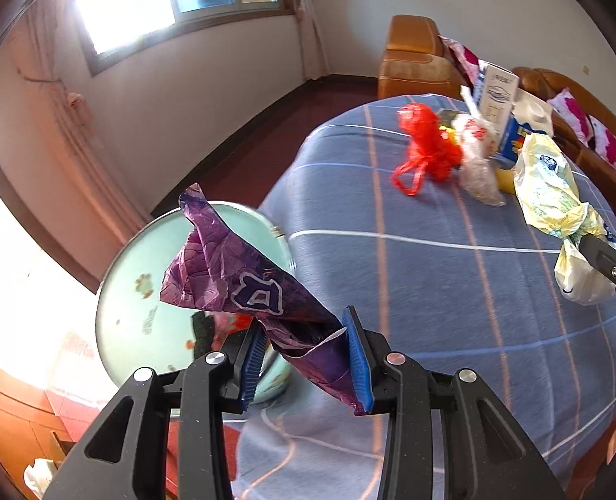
lens-to-pale green bin near 145,292 distance - 10.3 inches
lens-to-pixel 304,120 distance - 66.7 inches
lens-to-crumpled purple bag near 241,284 distance - 3.7 inches
